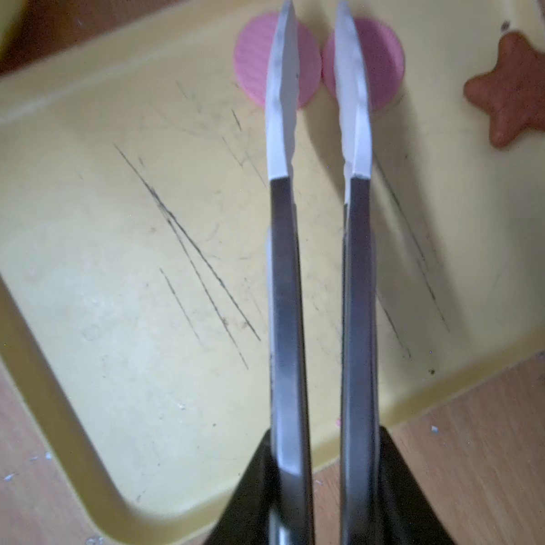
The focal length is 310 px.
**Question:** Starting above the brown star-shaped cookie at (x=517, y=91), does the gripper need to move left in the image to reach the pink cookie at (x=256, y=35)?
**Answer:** Yes

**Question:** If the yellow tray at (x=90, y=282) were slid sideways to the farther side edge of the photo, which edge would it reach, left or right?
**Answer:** Right

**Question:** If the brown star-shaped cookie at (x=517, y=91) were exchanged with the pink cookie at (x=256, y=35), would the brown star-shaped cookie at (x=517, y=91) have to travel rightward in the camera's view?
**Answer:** No

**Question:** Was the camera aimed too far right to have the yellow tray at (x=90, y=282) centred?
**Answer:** Yes

